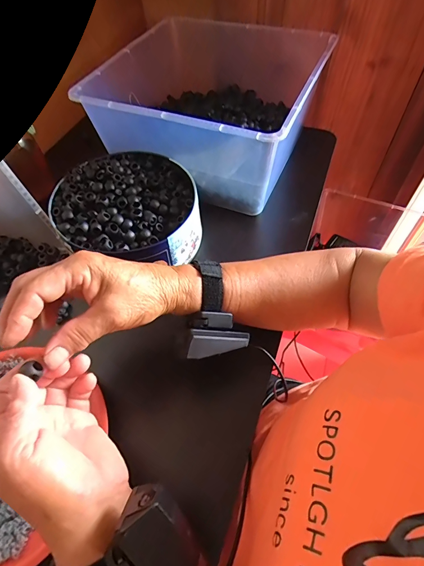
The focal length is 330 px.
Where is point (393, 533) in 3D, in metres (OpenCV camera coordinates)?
(0.086, 0.119, 0.155)

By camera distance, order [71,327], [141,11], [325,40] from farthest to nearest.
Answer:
[141,11] → [325,40] → [71,327]

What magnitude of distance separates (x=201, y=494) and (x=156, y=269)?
244 mm

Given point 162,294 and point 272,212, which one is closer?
point 162,294

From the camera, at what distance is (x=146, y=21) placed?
0.77 meters

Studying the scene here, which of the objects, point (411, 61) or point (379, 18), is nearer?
point (379, 18)

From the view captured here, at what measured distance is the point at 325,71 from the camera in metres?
0.61

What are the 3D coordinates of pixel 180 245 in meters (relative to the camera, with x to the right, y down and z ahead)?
(-0.038, -0.046, 0.400)

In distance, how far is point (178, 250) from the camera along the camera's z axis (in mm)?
407

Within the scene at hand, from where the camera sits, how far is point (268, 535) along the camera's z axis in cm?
20.2

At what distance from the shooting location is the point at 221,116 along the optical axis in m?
0.53

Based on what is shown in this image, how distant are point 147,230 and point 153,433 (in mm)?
237

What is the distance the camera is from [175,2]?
674 mm

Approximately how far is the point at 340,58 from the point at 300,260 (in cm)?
47.2

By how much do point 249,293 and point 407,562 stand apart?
0.688 ft

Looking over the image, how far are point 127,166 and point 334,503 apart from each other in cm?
43.3

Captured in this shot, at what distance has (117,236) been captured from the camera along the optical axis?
0.38 m

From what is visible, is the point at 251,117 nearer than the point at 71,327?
No

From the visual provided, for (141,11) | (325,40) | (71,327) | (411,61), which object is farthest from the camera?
(141,11)

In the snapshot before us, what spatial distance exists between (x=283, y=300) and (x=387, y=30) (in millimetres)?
520

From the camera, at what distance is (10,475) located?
0.19 meters

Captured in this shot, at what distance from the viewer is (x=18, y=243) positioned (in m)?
0.45

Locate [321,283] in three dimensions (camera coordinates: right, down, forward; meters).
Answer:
(0.107, 0.000, 0.320)
